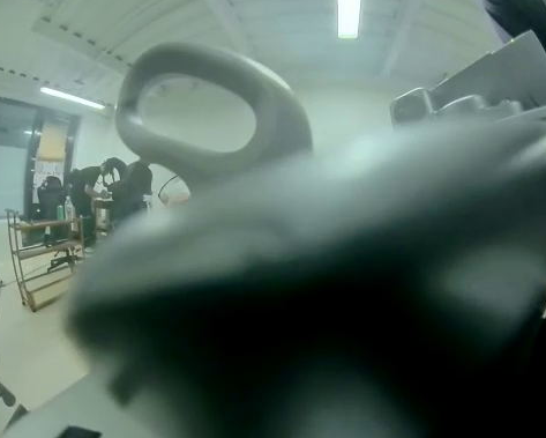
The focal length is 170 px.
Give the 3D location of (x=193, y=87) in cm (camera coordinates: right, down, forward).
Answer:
(-130.4, -219.3, 237.9)

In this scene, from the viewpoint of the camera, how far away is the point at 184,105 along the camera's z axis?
95.20 inches

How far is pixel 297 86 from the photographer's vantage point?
6.562 feet

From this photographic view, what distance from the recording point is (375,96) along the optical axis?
69.99 inches

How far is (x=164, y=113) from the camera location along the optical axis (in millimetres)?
2521

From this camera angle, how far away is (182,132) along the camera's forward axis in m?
2.420

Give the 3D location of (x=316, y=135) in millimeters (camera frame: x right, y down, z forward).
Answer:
(523, -1007, 1971)

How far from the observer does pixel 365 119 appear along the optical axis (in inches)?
71.85

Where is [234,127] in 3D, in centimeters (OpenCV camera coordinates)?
(-51.5, -124.6, 221.6)

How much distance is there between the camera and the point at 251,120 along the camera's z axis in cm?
215.9

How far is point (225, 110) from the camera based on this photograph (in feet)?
7.360

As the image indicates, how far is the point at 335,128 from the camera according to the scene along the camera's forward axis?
6.283ft
